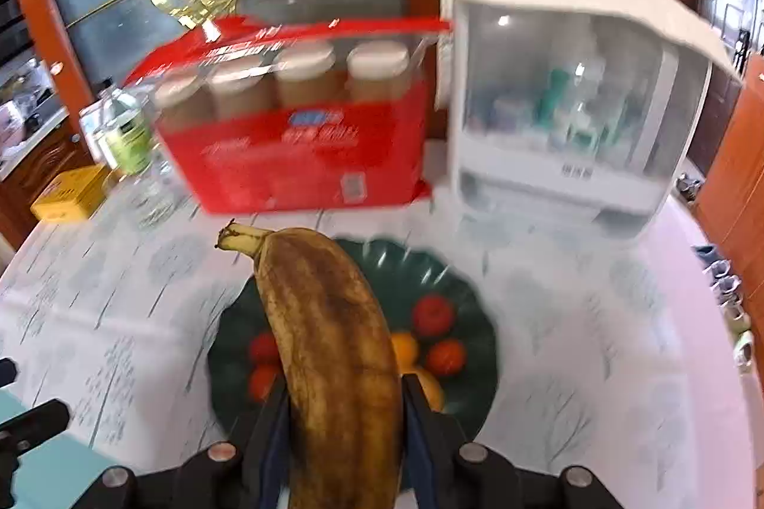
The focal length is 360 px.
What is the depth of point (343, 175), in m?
0.375
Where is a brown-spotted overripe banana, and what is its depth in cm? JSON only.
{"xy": [329, 326], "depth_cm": 10.5}
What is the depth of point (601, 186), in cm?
27.4
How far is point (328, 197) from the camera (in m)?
0.405
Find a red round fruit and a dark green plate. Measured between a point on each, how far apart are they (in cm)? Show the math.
Red round fruit: pixel (434, 315), depth ≈ 29.1 cm
Dark green plate: pixel (402, 275), depth ≈ 33.6 cm
Difference across the image ≈ 4.0 cm
Depth difference = 33.6 − 29.1 = 4.5 cm
Distance = √(difference across the image² + depth difference²) = √(4.0² + 4.5²) = 6.0 cm
